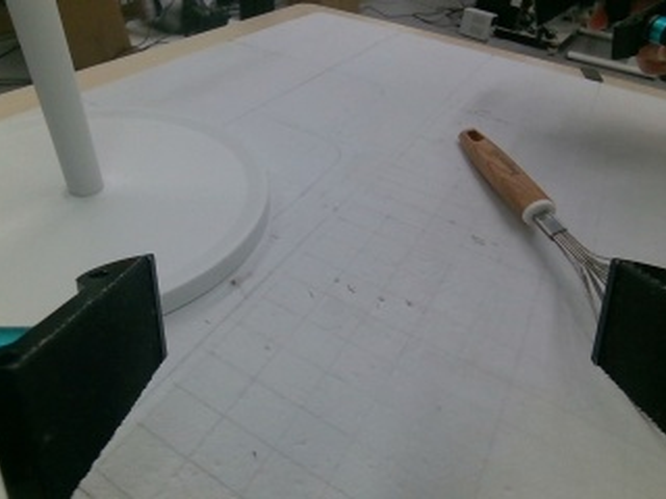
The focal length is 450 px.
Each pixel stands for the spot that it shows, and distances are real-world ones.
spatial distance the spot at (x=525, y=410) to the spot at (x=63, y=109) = 257 millimeters
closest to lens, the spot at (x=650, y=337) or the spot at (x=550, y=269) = the spot at (x=650, y=337)
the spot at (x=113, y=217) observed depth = 243 millimeters
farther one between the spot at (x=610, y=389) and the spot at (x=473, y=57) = the spot at (x=473, y=57)
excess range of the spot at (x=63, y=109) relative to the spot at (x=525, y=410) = 34 millimeters
